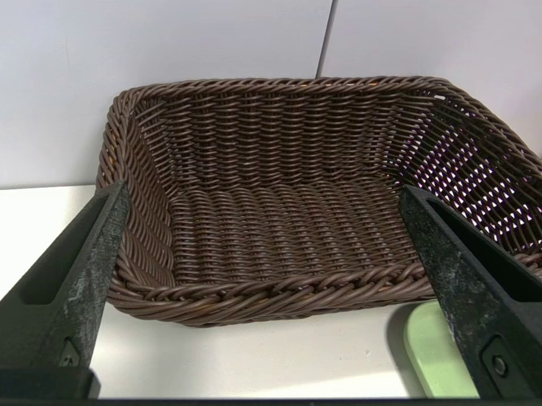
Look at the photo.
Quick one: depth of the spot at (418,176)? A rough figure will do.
About 36 cm.
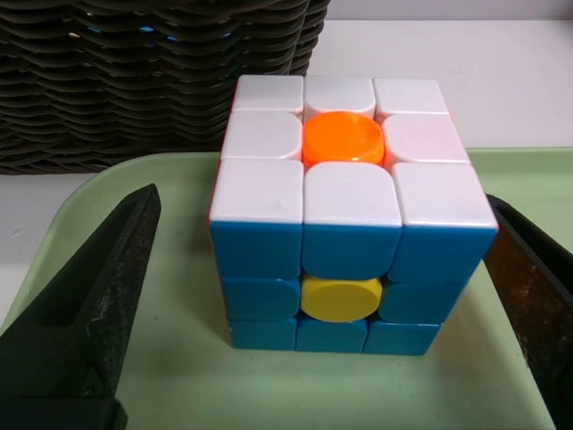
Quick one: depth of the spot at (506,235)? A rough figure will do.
About 10 cm.
